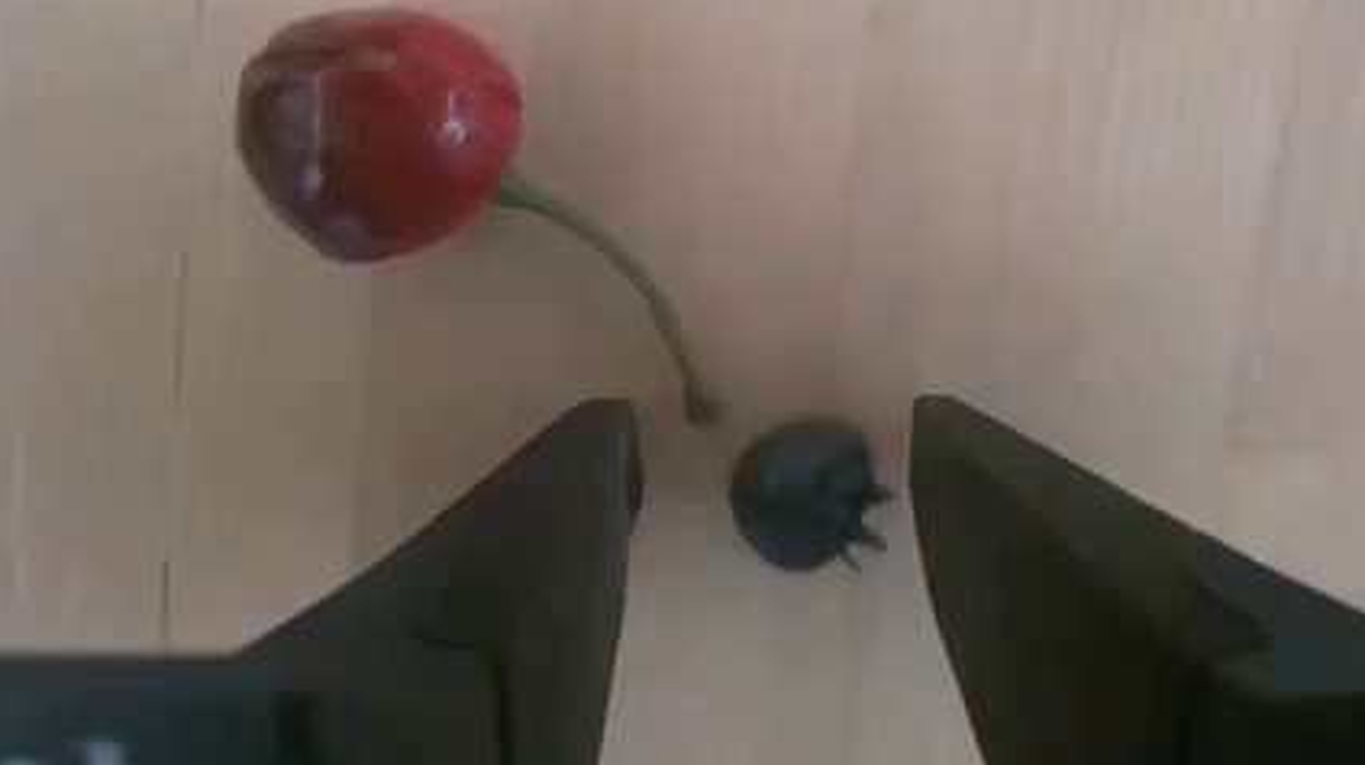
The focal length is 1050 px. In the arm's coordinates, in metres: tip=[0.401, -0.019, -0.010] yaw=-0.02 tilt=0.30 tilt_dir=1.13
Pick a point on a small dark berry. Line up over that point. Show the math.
Small dark berry: pixel (808, 495)
Going straight down, the gripper lands at: (754, 466)
Offset right in the picture: about 0.005 m
Offset up in the picture: about -0.002 m
Picture right, in the arm's axes = (cos(yaw), sin(yaw)) = (cos(-0.02), sin(-0.02)) = (1.000, -0.020)
Picture up, in the arm's axes = (-sin(yaw), cos(yaw)) = (0.020, 1.000)
Move = offset right * picture right + offset up * picture up = 0.005 * (1.000, -0.020) + (-0.002) * (0.020, 1.000) = (0.005, -0.002) m
Goal = tip + move = (0.401, -0.019) + (0.005, -0.002) = (0.406, -0.021) m
Length of the move = sqrt(0.005^2 + (-0.002)^2) = 0.005 m
Lined up before the move (within 0.02 m)? 0.005 < 0.02, so yes
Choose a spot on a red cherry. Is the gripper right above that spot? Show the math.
Red cherry: pixel (382, 130)
Going straight down, the gripper lands at: (754, 466)
Offset right in the picture: about -0.035 m
Offset up in the picture: about 0.033 m
Picture right, in the arm's axes = (cos(yaw), sin(yaw)) = (cos(-0.02), sin(-0.02)) = (1.000, -0.020)
Picture up, in the arm's axes = (-sin(yaw), cos(yaw)) = (0.020, 1.000)
Move = offset right * picture right + offset up * picture up = -0.035 * (1.000, -0.020) + 0.033 * (0.020, 1.000) = (-0.034, 0.034) m
Goal = tip + move = (0.401, -0.019) + (-0.034, 0.034) = (0.367, 0.015) m
Length of the move = sqrt((-0.034)^2 + 0.034^2) = 0.048 m
Lined up (within 0.02 m)? 0.048 >= 0.02, so no
